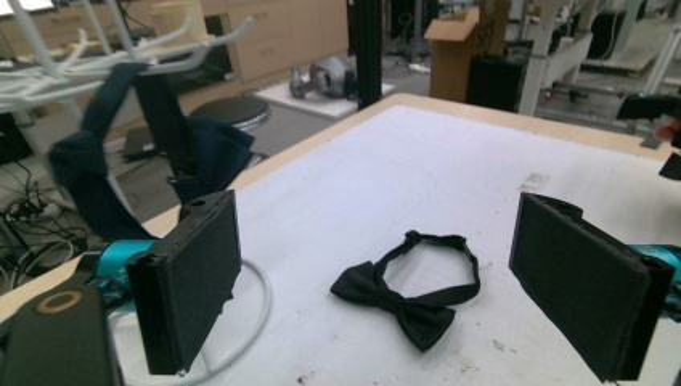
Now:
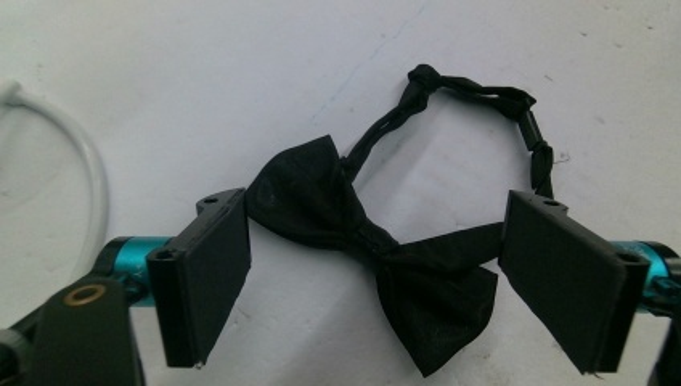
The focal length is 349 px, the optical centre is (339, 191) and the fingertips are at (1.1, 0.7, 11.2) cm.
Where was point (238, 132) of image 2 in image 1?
[327, 263]
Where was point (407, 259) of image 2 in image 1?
[409, 301]
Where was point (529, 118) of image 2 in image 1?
[465, 246]
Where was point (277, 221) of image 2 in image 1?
[345, 292]
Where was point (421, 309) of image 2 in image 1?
[418, 323]
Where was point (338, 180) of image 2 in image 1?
[374, 273]
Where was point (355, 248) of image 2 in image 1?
[384, 300]
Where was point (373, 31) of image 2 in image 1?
[388, 220]
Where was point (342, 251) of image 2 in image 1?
[379, 306]
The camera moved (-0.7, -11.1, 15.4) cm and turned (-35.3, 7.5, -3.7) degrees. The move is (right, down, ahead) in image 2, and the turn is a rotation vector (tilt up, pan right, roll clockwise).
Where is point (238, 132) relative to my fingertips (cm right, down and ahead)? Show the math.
In image 1: (327, 263)
Lens distortion: small
Corrected for the turn = (327, 263) rotated by (35.3, -7.5, 3.7) degrees = (279, 35)
Shift in y = 35 - 132 = -97 px
Pixels from centre = 35 - 191 = -156 px
Depth = (focal length × move down - pixels from centre × move ahead) / shift = (349 × (-11.1) - (-156) × 15.4) / (-97) = (-3873.9 - (-2402.4)) / (-97) = -1471.5 / (-97) = 15.2 cm
Right of the camera = (x - centre x) × depth / focal length = (238 - 339) × 15.2 / 349 = -4.4 cm
Down from the camera = (y - centre y) × depth / focal length = (132 - 191) × 15.2 / 349 = -2.6 cm
From the fingertips = (right, down, depth) - fingertips = (-4.4, -2.6, 15.2) - (1.1, 0.7, 11.2) = (-5.5, -3.3, 4.0) cm
If I closed now, would that point be between the fingertips? no
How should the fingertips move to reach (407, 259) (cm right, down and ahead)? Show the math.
In image 1: (409, 301)
Lens distortion: small
Corrected for the turn = (409, 301) rotated by (35.3, -7.5, 3.7) degrees = (361, 82)
Shift in y = 82 - 259 = -177 px
Pixels from centre = 82 - 191 = -109 px
Depth = (focal length × move down - pixels from centre × move ahead) / shift = (349 × (-11.1) - (-109) × 15.4) / (-177) = (-3873.9 - (-1678.6)) / (-177) = -2195.3 / (-177) = 12.4 cm
Right of the camera = (x - centre x) × depth / focal length = (407 - 339) × 12.4 / 349 = 2.4 cm
Down from the camera = (y - centre y) × depth / focal length = (259 - 191) × 12.4 / 349 = 2.4 cm
From the fingertips = (right, down, depth) - fingertips = (2.4, 2.4, 12.4) - (1.1, 0.7, 11.2) = (1.3, 1.7, 1.2) cm
If I closed now, would that point be between the fingertips? no
